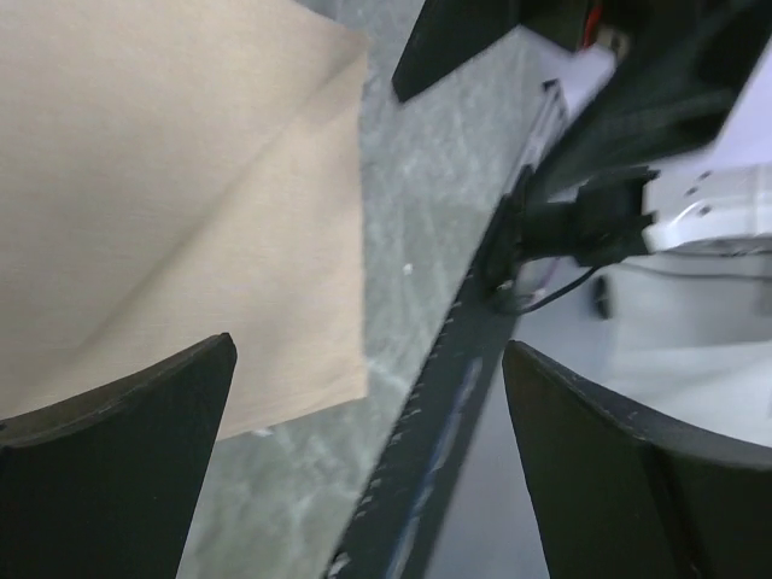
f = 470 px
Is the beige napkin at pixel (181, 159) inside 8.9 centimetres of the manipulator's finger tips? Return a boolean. false
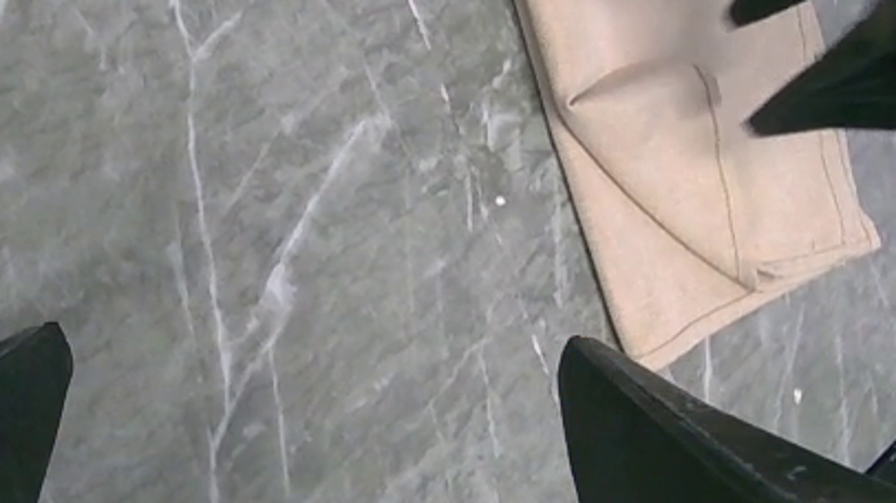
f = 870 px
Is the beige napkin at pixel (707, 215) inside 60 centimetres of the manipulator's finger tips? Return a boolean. true
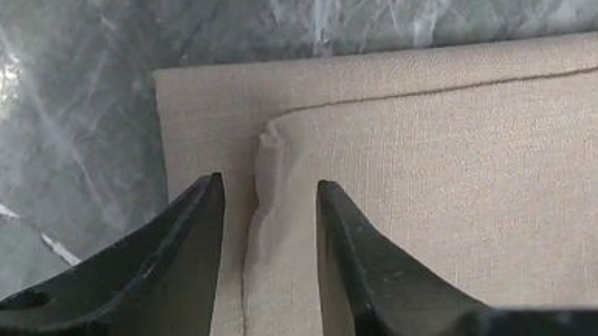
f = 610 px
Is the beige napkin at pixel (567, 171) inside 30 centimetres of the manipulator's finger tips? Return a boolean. true
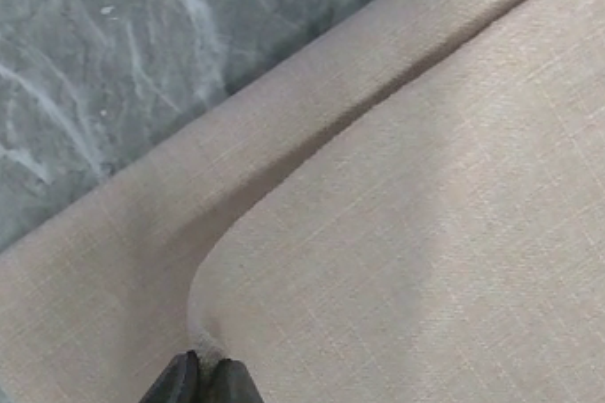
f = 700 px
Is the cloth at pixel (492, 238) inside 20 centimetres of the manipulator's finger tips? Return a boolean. true
